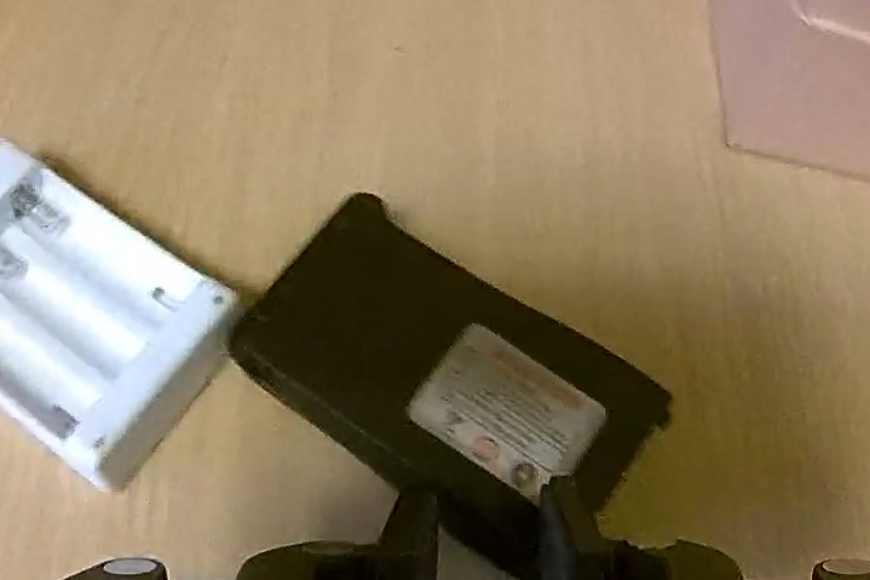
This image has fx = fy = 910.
Input: Which way across the photo must the white ribbed plastic battery holder at pixel (53, 313) be dragged so that it reaches the flat black battery pack? Answer right or left.
Output: right
Input: Is the width of the flat black battery pack shorter than 0.03 m? Reply YES or NO.
Output: NO.
